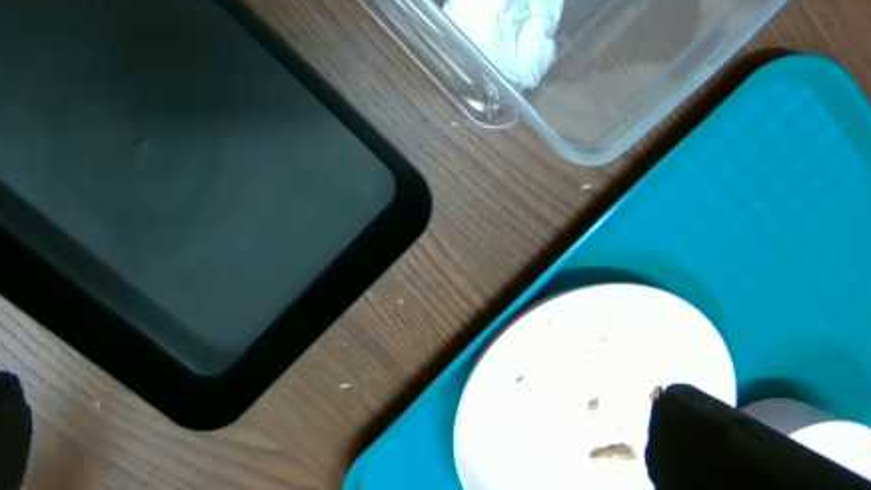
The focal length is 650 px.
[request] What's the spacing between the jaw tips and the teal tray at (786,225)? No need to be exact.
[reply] About 0.43 meters.
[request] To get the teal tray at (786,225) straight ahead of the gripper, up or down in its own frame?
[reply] Down.
